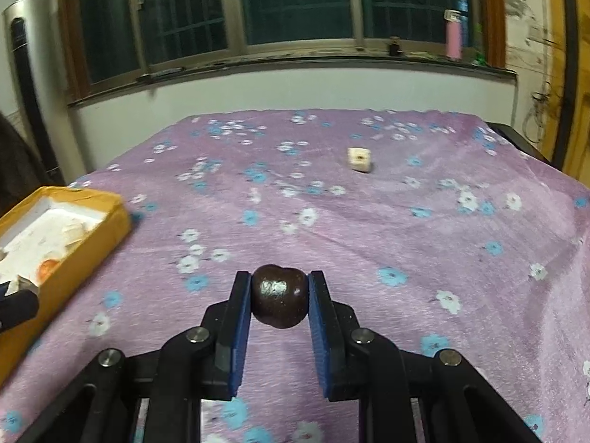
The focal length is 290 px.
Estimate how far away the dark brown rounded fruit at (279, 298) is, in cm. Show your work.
Physical size ≈ 2.5 cm
Opposite edges: (279, 266), (279, 328)
Apparent size = 328 − 266 = 62 px
Distance from the camera = focal length × physical size ÷ apparent size = 290 × 2.5 ÷ 62 = 11.7 cm
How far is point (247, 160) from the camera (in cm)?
47.3
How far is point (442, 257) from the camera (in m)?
0.241
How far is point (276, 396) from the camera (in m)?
0.157
